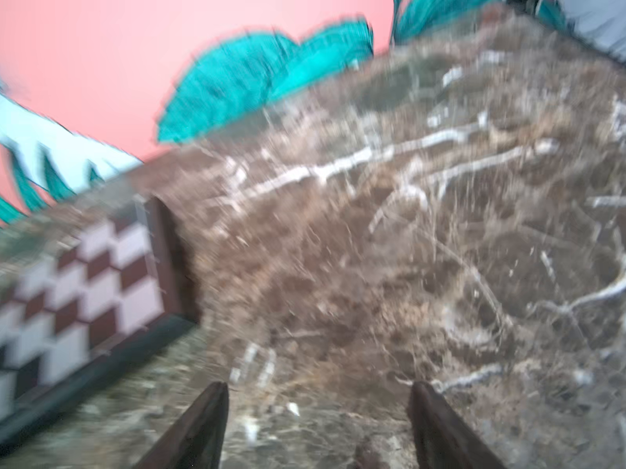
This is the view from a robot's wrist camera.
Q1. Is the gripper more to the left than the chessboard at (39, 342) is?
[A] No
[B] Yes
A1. [A] No

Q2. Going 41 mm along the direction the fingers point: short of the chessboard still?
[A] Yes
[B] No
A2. [A] Yes

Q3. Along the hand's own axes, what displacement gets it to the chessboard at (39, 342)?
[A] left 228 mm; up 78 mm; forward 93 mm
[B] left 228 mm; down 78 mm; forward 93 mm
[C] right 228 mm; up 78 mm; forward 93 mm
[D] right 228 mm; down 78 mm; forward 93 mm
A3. [B] left 228 mm; down 78 mm; forward 93 mm

